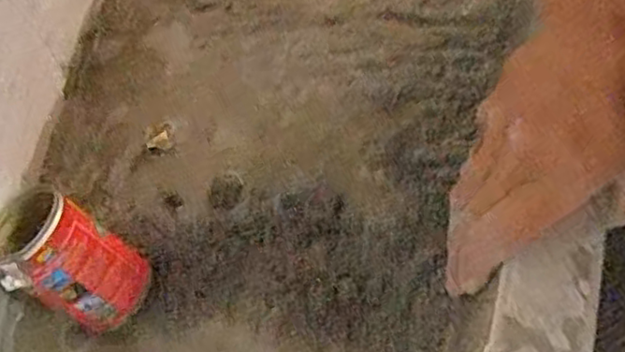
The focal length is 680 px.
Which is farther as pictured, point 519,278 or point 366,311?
point 366,311

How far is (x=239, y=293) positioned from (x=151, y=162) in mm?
124

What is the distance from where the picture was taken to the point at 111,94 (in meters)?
0.51

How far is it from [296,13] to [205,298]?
0.838ft

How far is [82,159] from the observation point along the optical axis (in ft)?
1.59

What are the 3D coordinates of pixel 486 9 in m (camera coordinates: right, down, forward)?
(0.145, -0.140, 0.576)

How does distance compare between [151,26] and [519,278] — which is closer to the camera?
[519,278]

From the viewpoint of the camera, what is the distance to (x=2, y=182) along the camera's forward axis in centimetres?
39.0

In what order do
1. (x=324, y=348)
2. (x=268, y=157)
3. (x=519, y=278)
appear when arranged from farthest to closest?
(x=268, y=157) > (x=324, y=348) > (x=519, y=278)

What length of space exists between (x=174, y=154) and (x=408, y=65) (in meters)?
0.20

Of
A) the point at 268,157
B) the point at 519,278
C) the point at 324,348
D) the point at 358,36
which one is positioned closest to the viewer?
the point at 519,278

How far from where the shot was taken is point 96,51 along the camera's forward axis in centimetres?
52.9

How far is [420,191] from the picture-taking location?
49.8cm

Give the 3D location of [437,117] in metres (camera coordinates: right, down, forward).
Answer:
(0.095, -0.045, 0.525)

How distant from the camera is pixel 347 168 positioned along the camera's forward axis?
1.624 ft

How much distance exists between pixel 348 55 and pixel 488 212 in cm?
25.6

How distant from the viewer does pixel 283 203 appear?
1.583 feet

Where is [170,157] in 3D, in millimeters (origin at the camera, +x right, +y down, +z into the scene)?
(-105, -13, 497)

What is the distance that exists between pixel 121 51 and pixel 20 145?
15.2cm

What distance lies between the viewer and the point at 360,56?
0.55 meters

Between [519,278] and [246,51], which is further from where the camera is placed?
[246,51]

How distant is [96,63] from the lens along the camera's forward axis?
52.5 centimetres

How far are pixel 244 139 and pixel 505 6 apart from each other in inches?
9.90
